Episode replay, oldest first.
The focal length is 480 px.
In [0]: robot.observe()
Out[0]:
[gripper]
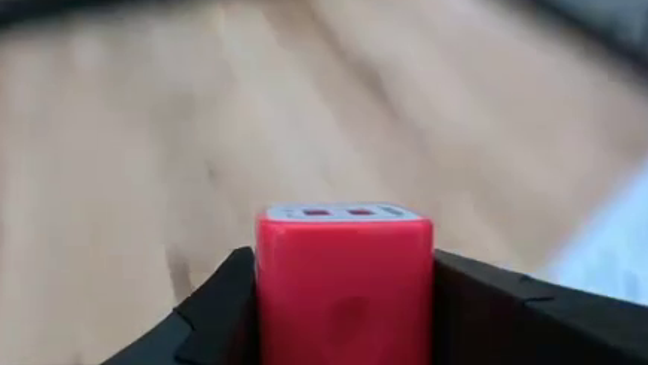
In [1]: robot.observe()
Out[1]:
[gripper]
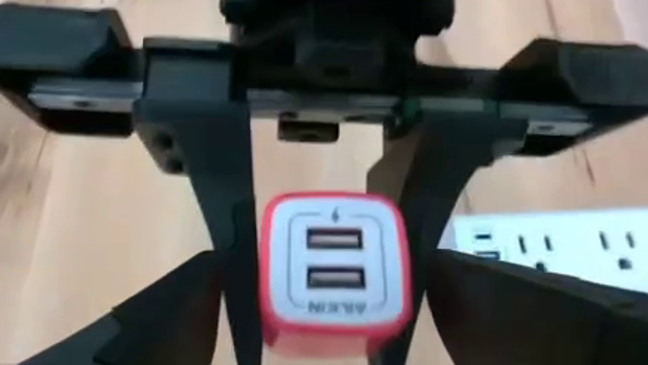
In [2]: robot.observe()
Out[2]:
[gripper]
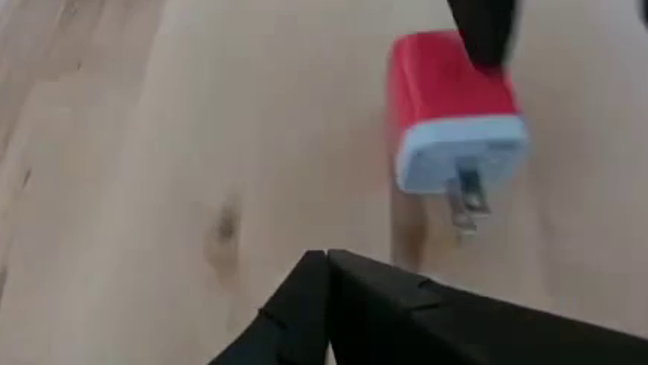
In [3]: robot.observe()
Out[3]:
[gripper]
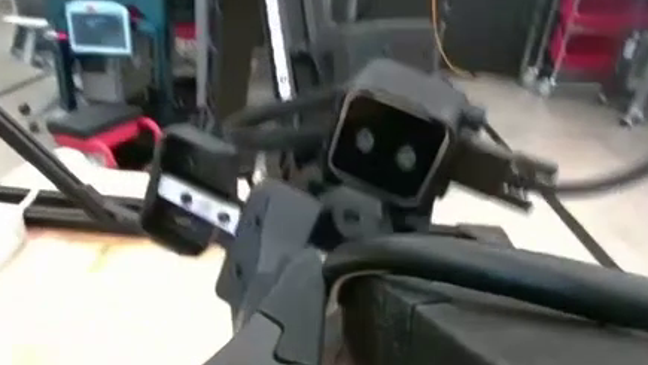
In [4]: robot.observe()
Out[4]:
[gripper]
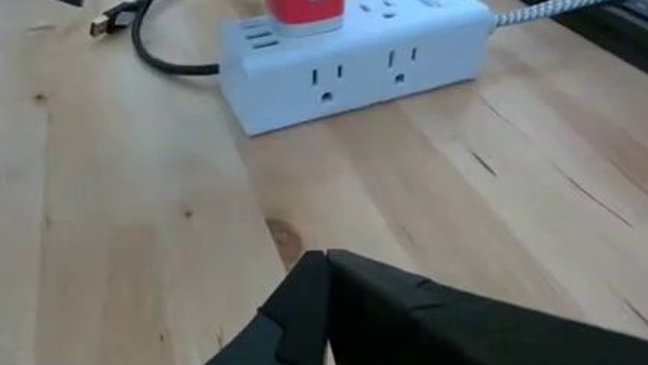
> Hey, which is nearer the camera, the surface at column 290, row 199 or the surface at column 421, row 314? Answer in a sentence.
The surface at column 290, row 199 and the surface at column 421, row 314 differ in depth, and the closer of them is the surface at column 421, row 314.
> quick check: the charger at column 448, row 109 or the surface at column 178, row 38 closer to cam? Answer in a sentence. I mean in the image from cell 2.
Between the charger at column 448, row 109 and the surface at column 178, row 38, the one more in the foreground is the charger at column 448, row 109.
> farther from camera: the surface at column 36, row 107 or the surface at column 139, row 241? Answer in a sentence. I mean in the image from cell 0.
As for the surface at column 36, row 107 and the surface at column 139, row 241, the farther away is the surface at column 36, row 107.
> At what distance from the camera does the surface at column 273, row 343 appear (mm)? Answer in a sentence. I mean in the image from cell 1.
The estimated depth of the surface at column 273, row 343 from the camera is 102 mm.
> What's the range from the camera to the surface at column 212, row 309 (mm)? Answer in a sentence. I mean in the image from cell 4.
From where the picture was taken, the surface at column 212, row 309 is about 161 mm away.
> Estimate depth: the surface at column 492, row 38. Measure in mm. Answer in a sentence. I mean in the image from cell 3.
The camera depth at the surface at column 492, row 38 is 4542 mm.
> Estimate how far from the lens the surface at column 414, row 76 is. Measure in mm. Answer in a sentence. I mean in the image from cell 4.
Measured from the camera, the surface at column 414, row 76 is 251 mm away.
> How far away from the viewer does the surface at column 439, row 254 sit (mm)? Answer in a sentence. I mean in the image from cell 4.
The camera depth at the surface at column 439, row 254 is 182 mm.
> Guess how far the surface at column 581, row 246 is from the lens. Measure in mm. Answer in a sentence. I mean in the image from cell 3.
From the lens, the surface at column 581, row 246 is about 2149 mm away.
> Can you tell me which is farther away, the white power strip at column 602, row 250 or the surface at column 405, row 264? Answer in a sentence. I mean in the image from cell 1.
Of the white power strip at column 602, row 250 and the surface at column 405, row 264, the one farther from the camera is the white power strip at column 602, row 250.
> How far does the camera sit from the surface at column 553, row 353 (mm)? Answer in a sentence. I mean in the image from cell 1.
The surface at column 553, row 353 appears at a camera distance of 69 mm.
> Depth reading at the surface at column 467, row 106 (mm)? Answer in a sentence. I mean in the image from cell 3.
The depth of the surface at column 467, row 106 is 207 mm.
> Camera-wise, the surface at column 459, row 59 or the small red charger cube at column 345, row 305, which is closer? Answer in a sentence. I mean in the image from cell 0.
Looking at the surface at column 459, row 59 and the small red charger cube at column 345, row 305, what sits nearer the lens is the small red charger cube at column 345, row 305.
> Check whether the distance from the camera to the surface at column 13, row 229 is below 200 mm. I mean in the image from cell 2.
yes
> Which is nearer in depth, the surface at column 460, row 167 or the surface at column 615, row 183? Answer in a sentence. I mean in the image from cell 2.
Measured from the camera, the closer of the surface at column 460, row 167 and the surface at column 615, row 183 is the surface at column 460, row 167.
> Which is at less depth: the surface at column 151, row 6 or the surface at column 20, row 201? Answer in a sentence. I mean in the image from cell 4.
Of the surface at column 151, row 6 and the surface at column 20, row 201, the shallower in depth is the surface at column 20, row 201.
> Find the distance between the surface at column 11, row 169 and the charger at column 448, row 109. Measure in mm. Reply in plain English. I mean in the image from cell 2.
Straight-line distance, the surface at column 11, row 169 to the charger at column 448, row 109: 144 mm.
